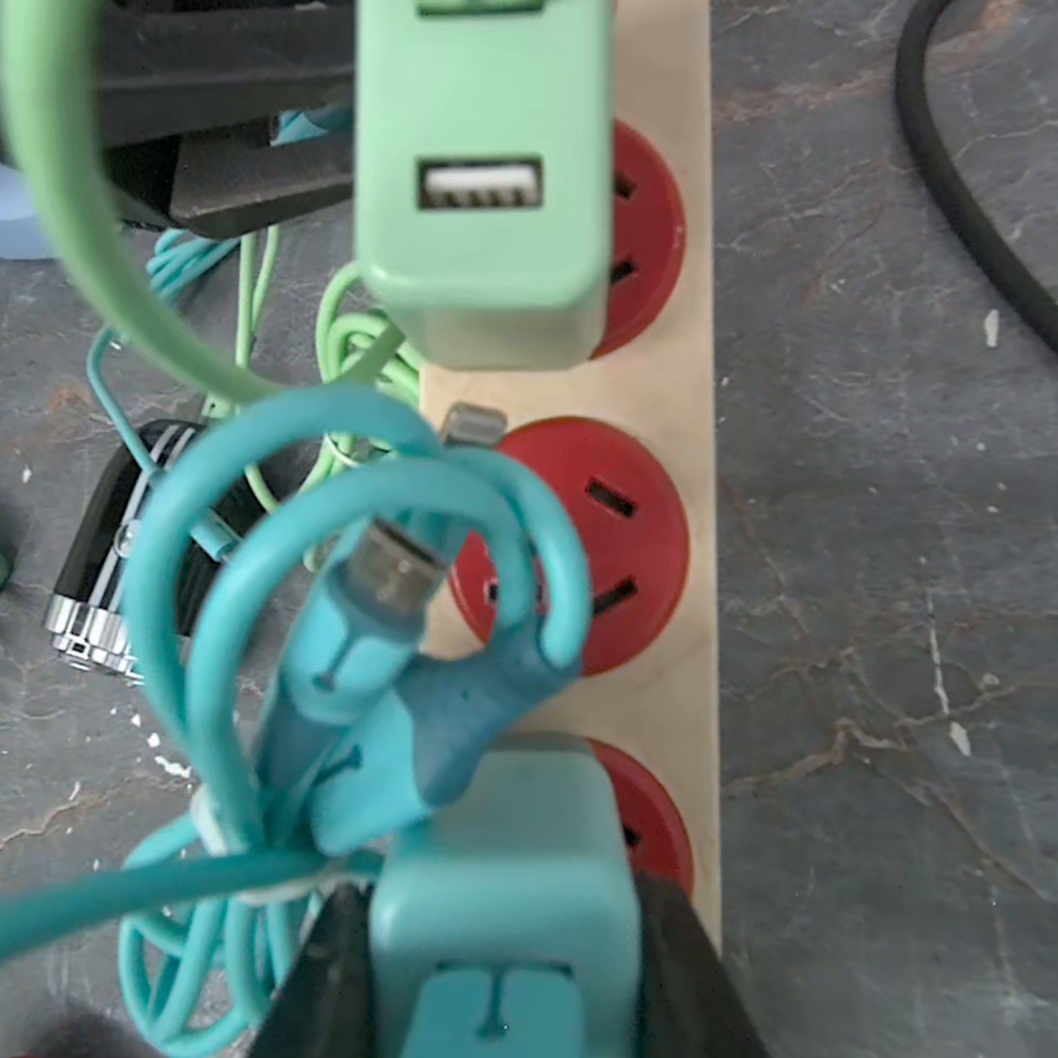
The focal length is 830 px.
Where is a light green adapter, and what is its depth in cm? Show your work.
Pixel: (481, 0)
Edges: (358, 41), (610, 41)
Apparent size = 610 - 358 = 252 px
Physical size ~ 2.5 cm
Depth = focal length * physical size / apparent size = 830 * 2.5 / 252 = 8.2 cm
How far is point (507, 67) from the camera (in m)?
0.08
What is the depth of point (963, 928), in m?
0.17
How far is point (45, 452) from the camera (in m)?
0.30
